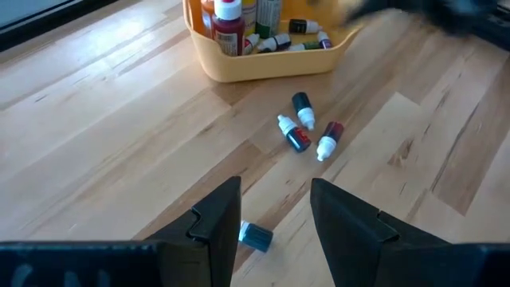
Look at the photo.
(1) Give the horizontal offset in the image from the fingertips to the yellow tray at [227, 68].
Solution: It comes to 4.5 centimeters left.
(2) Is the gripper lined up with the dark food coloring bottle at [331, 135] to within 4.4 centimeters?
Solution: Nope.
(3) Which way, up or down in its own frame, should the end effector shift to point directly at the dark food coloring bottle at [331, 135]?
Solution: Move down.
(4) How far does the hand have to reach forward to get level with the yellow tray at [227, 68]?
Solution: 21.9 centimeters along the approach axis.
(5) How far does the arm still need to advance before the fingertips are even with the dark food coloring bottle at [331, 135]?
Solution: 18.0 centimeters in the pointing direction.
